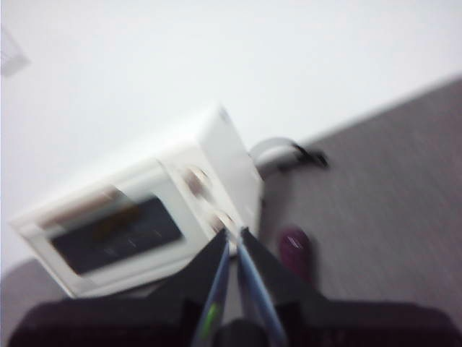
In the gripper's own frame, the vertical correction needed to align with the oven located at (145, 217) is 16.7 cm down.
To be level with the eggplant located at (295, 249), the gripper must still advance 23.6 cm.
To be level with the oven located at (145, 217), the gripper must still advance 31.4 cm.
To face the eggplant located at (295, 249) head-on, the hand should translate 7.6 cm to the right and 17.0 cm down.
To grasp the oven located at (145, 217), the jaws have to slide left.
